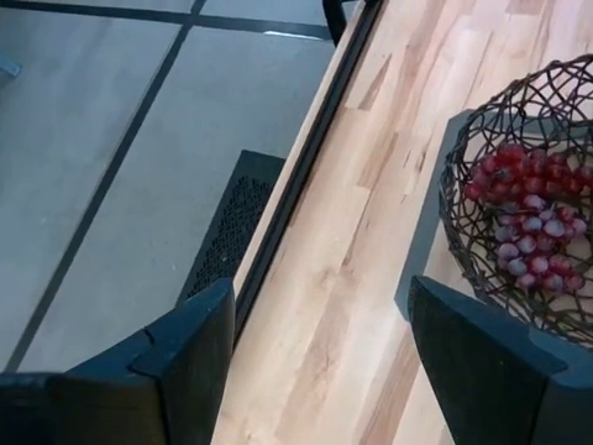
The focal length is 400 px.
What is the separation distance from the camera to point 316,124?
2.023 ft

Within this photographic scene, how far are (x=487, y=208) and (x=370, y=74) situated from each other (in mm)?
286

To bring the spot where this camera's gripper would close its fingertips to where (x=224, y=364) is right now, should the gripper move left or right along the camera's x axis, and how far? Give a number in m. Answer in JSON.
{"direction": "left", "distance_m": 0.023}

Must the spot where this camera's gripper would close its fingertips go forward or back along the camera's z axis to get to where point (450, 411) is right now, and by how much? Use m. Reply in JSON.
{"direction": "back", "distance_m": 0.024}

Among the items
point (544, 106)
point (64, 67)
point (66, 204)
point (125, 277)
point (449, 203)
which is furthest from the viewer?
point (64, 67)

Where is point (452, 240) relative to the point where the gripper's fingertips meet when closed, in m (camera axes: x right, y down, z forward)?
(0.153, -0.002, 0.303)

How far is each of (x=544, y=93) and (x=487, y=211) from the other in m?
0.193

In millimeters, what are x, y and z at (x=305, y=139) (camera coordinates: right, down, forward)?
(14, -126, 610)

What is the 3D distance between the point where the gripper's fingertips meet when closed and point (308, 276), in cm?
44.4

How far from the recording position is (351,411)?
476 mm

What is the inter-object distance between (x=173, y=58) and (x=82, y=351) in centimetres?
152.7

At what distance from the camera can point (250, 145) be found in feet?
5.756

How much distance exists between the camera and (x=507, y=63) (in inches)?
22.05

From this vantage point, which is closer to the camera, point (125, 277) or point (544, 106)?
point (544, 106)

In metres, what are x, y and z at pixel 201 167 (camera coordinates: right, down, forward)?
(-0.429, -0.249, 1.805)

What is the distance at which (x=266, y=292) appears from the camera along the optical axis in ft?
1.845

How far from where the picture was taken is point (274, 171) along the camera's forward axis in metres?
0.945

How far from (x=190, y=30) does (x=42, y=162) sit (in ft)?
3.659

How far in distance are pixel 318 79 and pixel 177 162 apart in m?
0.746

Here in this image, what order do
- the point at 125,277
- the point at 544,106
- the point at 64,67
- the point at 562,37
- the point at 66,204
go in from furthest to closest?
1. the point at 64,67
2. the point at 66,204
3. the point at 125,277
4. the point at 562,37
5. the point at 544,106

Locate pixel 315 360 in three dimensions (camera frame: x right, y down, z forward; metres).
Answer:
(0.024, 0.176, 0.509)

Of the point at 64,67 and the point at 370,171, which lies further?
the point at 64,67

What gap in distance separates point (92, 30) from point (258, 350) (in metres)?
2.703

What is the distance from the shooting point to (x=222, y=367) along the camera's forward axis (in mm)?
92

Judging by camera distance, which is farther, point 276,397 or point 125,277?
point 125,277

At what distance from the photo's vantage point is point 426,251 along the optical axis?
51.0 centimetres

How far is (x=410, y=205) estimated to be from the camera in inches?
21.14
